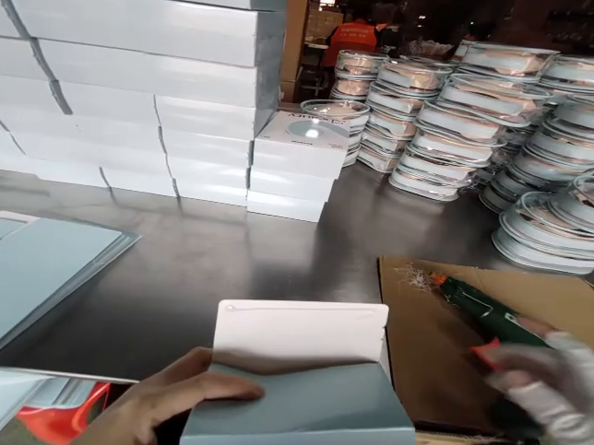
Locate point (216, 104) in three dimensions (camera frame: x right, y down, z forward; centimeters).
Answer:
(-10.8, -21.0, 37.0)

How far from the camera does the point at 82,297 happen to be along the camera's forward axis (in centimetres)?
41.2

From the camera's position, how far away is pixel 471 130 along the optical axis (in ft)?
1.579

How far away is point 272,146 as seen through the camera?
41.8 cm

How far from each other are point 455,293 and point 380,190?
16.64 inches

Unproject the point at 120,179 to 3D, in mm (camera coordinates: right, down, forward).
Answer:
(-344, -112, 570)

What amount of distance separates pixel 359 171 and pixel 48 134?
26.07 inches

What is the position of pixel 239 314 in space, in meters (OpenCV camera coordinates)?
(-0.044, 0.091, 0.242)

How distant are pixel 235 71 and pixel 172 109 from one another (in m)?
0.129

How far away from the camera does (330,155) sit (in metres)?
0.412

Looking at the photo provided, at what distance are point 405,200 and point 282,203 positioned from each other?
33.7 cm

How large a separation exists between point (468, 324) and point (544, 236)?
24.1 centimetres

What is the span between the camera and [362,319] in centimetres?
25.3

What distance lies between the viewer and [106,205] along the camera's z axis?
0.567 metres

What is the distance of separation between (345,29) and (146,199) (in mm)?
3288

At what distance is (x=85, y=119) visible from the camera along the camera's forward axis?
44.0 centimetres

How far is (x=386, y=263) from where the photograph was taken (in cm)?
46.9

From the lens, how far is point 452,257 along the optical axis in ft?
2.840
